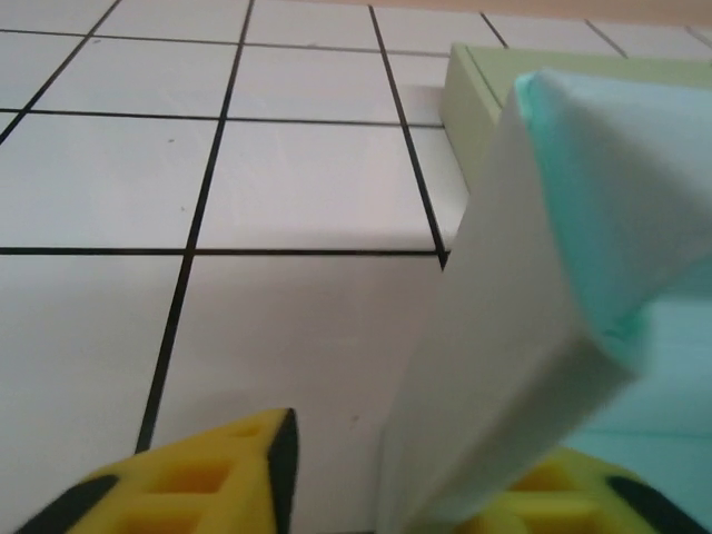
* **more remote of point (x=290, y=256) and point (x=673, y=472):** point (x=290, y=256)
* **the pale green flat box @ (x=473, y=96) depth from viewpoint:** 0.200 meters
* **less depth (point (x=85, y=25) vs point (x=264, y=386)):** point (x=264, y=386)
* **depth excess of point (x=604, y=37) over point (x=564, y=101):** 0.317 meters
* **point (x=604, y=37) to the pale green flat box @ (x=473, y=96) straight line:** 0.267 meters
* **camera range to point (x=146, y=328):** 0.144 meters
